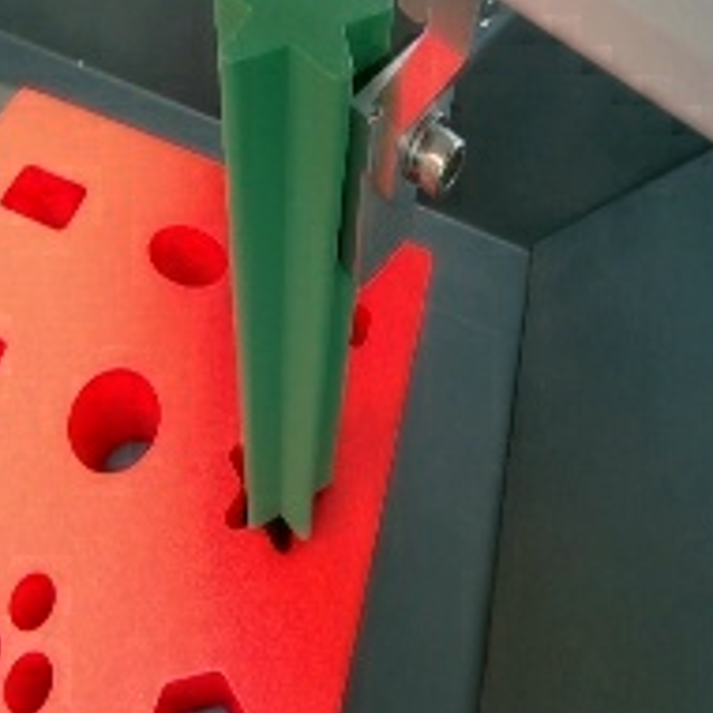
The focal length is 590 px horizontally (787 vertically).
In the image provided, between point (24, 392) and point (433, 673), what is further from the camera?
point (433, 673)

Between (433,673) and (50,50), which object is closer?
(433,673)

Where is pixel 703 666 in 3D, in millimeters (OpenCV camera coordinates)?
(115, 77, 210)

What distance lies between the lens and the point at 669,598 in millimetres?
226

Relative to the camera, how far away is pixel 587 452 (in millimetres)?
277

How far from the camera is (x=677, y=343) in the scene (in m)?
0.273

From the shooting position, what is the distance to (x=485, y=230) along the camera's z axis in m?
0.372

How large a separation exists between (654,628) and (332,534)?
0.389 ft

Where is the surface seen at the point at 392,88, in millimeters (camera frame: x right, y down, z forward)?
(7, -38, 110)

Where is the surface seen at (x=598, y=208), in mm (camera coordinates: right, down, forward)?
(139, -65, 348)

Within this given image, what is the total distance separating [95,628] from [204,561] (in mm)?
40

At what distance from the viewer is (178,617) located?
201 mm

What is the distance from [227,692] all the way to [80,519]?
70mm

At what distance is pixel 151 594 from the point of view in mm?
203

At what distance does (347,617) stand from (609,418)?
0.143m

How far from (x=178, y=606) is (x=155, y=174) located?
160mm

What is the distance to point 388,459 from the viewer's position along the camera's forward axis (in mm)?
241

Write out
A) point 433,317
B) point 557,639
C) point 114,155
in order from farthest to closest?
point 433,317, point 114,155, point 557,639

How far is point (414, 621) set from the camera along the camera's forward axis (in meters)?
0.267

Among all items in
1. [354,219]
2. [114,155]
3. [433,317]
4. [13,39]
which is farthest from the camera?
[13,39]

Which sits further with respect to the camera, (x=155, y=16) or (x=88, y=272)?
(x=155, y=16)

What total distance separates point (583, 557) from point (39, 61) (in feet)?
1.292

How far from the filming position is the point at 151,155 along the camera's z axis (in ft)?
0.940
